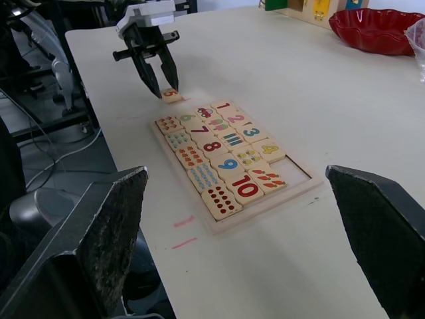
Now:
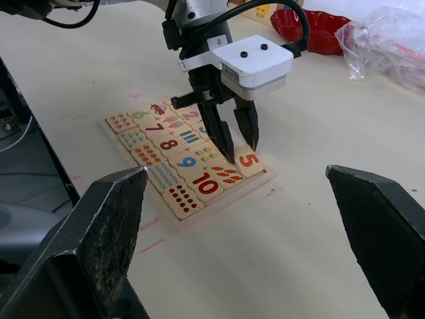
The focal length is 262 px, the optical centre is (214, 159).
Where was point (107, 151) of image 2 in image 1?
[154, 150]
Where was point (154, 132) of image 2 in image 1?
[199, 134]
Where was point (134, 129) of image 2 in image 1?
[180, 131]
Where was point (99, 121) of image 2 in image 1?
[150, 123]
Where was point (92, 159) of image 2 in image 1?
[140, 157]
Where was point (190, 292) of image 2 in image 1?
[219, 294]
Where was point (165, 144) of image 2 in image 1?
[208, 146]
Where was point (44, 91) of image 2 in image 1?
[106, 96]
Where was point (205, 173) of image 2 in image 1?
[246, 176]
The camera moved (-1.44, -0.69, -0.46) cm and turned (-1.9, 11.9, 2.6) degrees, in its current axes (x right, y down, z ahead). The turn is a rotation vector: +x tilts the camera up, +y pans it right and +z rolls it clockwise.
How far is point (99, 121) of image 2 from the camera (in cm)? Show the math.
Same point in image 1: (150, 123)
Lens distortion: small
Corrected for the turn = (150, 123) rotated by (1.9, -11.9, -2.6) degrees = (86, 115)
Disparity in x = 86 - 99 = -13 px
Pixels from centre = 86 - 214 = -128 px
Depth = (focal length * move right - pixels from centre * move ahead) / disparity = (262 * (-1.44) - (-128) * (-0.46)) / (-13) = (-377.28 - 58.88) / (-13) = -436.16 / (-13) = 33.6 cm
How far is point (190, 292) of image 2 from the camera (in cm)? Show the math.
Same point in image 1: (219, 294)
Lens distortion: small
Corrected for the turn = (219, 294) rotated by (1.9, -11.9, -2.6) degrees = (170, 286)
Disparity in x = 170 - 190 = -20 px
Pixels from centre = 170 - 214 = -44 px
Depth = (focal length * move right - pixels from centre * move ahead) / disparity = (262 * (-1.44) - (-44) * (-0.46)) / (-20) = (-377.28 - 20.24) / (-20) = -397.52 / (-20) = 19.9 cm
